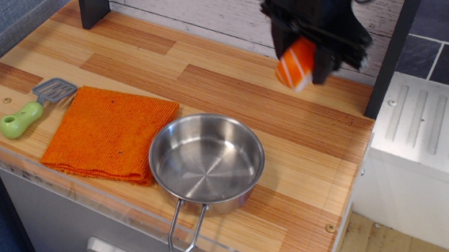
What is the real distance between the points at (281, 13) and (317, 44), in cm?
3.9
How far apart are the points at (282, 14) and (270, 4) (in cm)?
1.9
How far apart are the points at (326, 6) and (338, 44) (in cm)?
3.3
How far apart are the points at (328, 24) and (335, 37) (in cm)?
1.3
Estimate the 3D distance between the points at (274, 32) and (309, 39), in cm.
3.1
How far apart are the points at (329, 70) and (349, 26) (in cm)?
4.1
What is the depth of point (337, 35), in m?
0.356
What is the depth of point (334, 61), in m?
0.378
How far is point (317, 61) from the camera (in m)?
0.386
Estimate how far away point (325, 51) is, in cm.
37.1
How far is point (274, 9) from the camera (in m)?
0.404
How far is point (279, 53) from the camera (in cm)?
42.4
